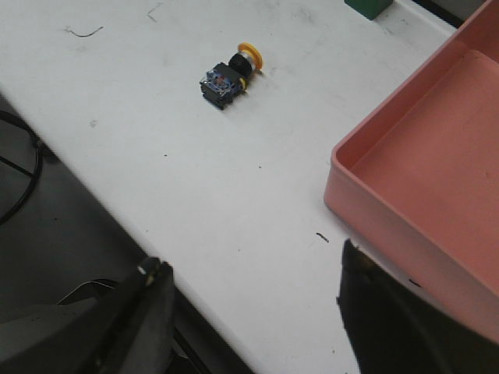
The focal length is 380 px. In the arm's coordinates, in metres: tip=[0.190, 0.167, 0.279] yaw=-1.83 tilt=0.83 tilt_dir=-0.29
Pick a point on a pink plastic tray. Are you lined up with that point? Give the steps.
Pink plastic tray: pixel (413, 183)
Where the gripper would land if lowered straight down: (249, 343)
Offset right in the picture ≈ 0.177 m
Offset up in the picture ≈ 0.155 m
Picture right, in the arm's axes = (cos(yaw), sin(yaw)) = (cos(-1.83), sin(-1.83)) = (-0.256, -0.967)
Picture up, in the arm's axes = (-sin(yaw), cos(yaw)) = (0.967, -0.256)
Move = offset right × picture right + offset up × picture up = 0.177 × (-0.256, -0.967) + 0.155 × (0.967, -0.256) = (0.105, -0.211) m
Goal = tip + move = (0.190, 0.167) + (0.105, -0.211) = (0.295, -0.044) m
Length of the move = √(0.105² + (-0.211)²) = 0.236 m
Lined up (within 0.02 m)? 0.236 ≥ 0.02, so no
